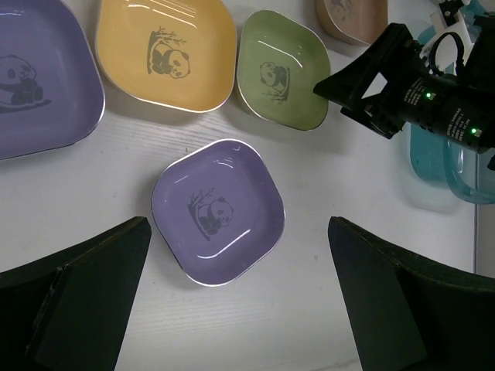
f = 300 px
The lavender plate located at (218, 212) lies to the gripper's left.
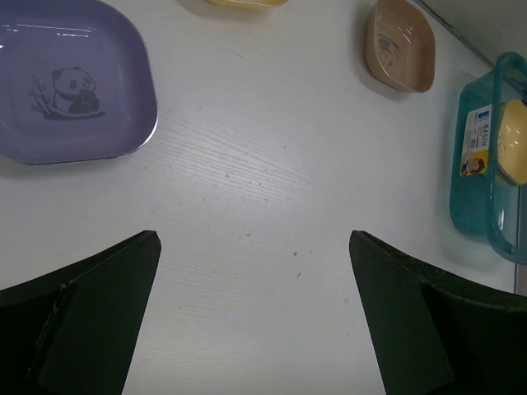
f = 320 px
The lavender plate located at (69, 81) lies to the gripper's left.
